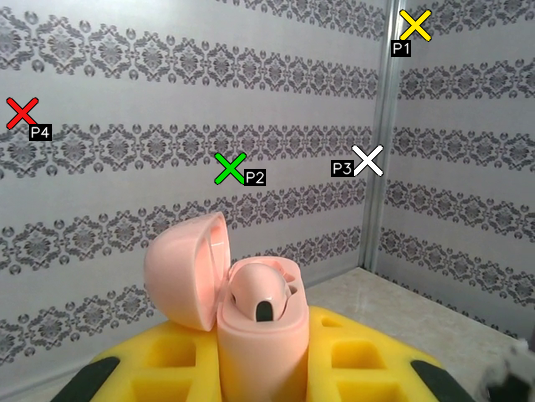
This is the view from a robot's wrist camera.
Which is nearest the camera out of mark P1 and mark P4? mark P4
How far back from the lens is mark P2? approx. 62.4 centimetres
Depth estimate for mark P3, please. approx. 86.6 centimetres
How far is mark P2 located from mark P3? approx. 42.0 centimetres
